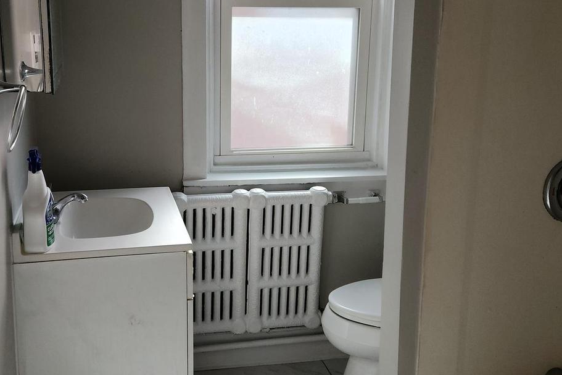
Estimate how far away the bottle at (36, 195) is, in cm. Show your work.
Edge pixels: (37, 150), (36, 254)
Real size ≈ 26.9 cm
Size in the image = √((37 - 36)² + (254 - 150)²) = 104 px
Focal length ≈ 630 px
Distance from the camera = focal length · real size / size in the image = 630 · 26.9 / 104 = 163.0 cm
